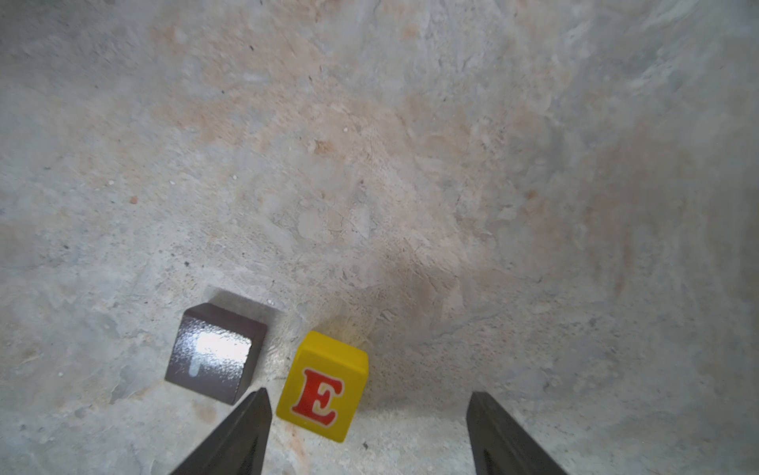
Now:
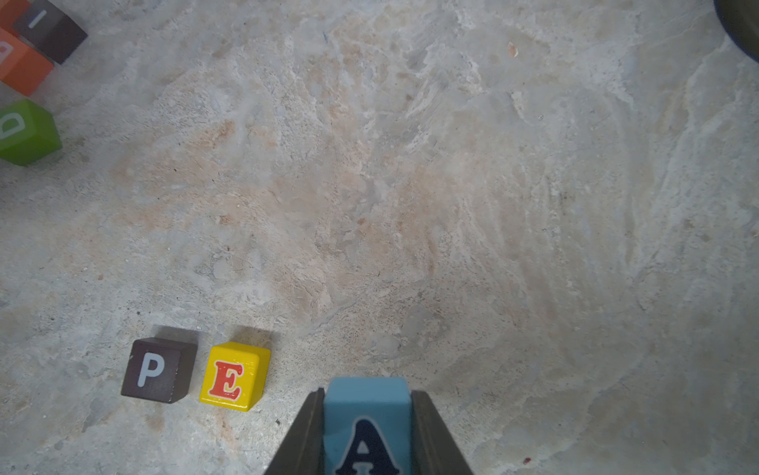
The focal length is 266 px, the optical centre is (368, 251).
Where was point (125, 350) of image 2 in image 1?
[168, 312]
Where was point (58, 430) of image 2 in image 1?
[79, 394]
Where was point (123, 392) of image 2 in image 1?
[170, 377]
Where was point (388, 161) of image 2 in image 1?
[593, 103]
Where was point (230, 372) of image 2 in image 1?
[324, 387]
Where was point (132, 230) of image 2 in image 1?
[181, 135]
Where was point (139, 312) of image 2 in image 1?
[188, 263]
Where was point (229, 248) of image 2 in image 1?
[325, 195]
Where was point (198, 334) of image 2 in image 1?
[269, 311]
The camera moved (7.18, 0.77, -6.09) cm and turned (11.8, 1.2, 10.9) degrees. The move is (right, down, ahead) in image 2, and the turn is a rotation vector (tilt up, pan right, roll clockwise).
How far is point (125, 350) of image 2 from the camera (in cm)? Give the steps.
Same point in image 1: (168, 312)
Lens distortion: small
Corrected for the turn = (168, 312) rotated by (-11.8, -1.2, -10.9) degrees = (163, 418)
Parallax in y = 418 - 350 = 68 px
Pixels from centre = 418 - 251 = 167 px
Depth = (focal length * move down - pixels from centre * move ahead) / parallax = (266 * 0.77 - 167 * (-6.09)) / 68 = (204.82 - (-1017.03)) / 68 = 1221.85 / 68 = 18.0 cm
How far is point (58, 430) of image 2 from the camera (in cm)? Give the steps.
Same point in image 1: (79, 394)
Lens distortion: small, but non-square pixels can throw off triangulation
Depth: about 16.6 cm
